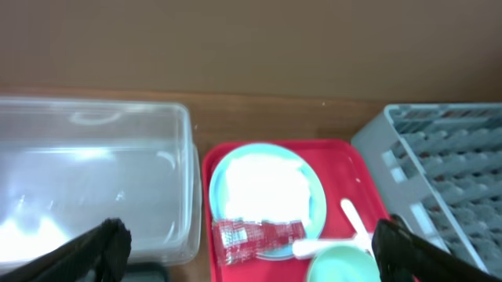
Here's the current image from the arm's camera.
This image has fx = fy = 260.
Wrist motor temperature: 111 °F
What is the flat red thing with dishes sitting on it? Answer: It looks like a red tray or mat.
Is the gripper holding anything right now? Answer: Nothing that can be seen.
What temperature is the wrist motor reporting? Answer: The wrist motor is reporting 111 °F.
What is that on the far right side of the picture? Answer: It is a grey plastic basket or rack with rows of slots in its sides.
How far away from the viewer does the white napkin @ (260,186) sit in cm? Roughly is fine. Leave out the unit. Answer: 42
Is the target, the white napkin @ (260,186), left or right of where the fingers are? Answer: right
